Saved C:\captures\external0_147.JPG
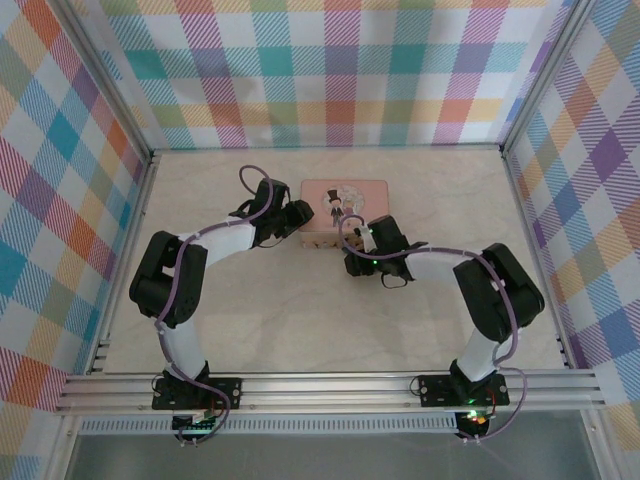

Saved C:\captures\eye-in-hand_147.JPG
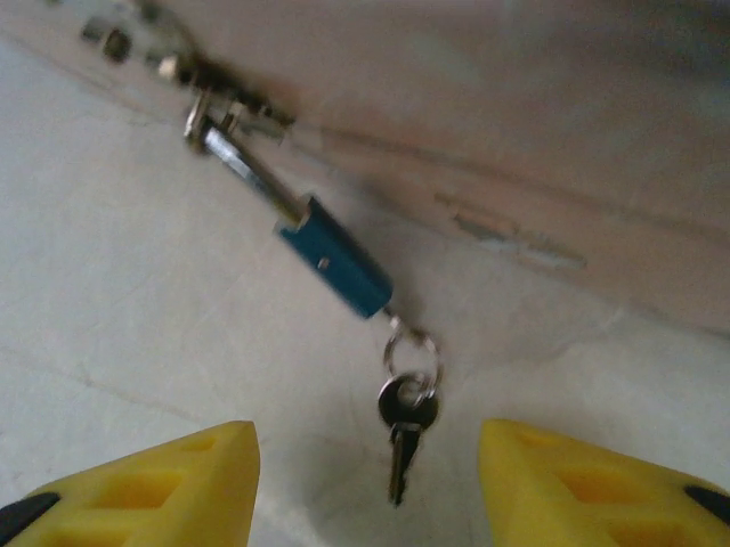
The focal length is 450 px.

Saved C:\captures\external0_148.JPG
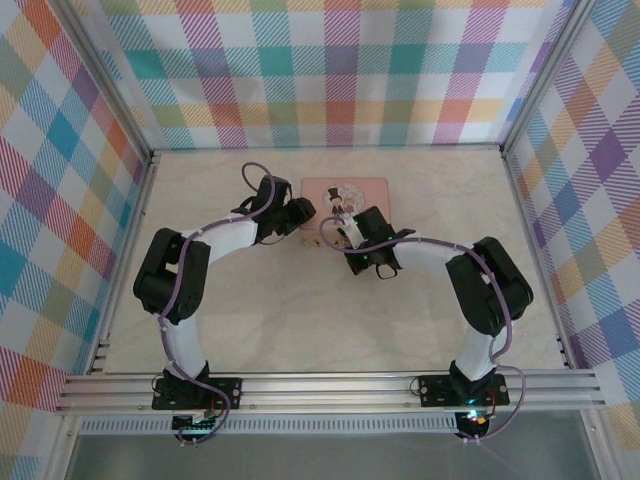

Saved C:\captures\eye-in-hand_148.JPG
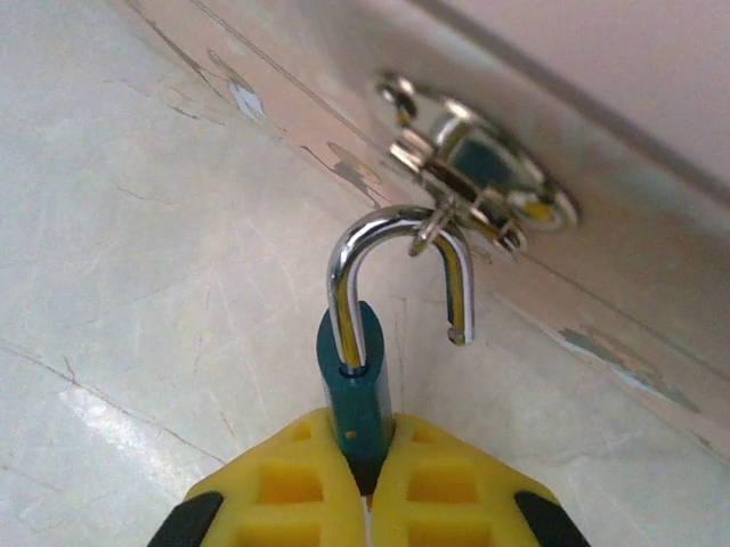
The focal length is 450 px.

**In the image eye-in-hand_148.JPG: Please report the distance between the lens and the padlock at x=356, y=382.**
7.1 cm

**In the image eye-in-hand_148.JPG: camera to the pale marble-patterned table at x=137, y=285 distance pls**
12.2 cm

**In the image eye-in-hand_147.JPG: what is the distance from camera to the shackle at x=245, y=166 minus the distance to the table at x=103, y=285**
-7.4 cm

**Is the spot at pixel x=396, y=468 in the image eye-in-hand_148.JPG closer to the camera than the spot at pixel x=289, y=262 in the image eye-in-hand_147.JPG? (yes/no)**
Yes

